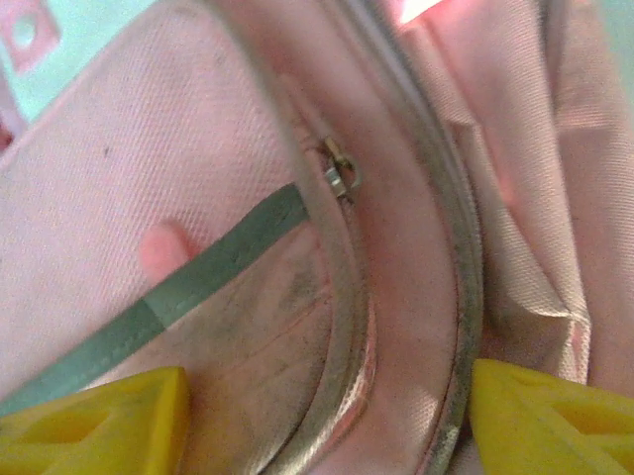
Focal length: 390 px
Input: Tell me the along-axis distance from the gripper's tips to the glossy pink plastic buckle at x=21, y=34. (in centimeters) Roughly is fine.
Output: Close to 10 centimeters.
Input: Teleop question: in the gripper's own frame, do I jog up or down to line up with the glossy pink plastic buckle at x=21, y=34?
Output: It's up in the gripper's frame.
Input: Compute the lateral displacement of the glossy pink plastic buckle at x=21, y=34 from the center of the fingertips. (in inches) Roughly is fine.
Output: Estimate: 5 inches to the left.
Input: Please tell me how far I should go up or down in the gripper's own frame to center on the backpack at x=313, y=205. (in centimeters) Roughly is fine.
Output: You'd move 4 centimeters up.
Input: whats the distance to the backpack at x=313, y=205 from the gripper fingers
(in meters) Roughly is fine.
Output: I'd put it at 0.04 meters.
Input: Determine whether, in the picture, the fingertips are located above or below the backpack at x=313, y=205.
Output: In the picture, the fingertips are below the backpack at x=313, y=205.
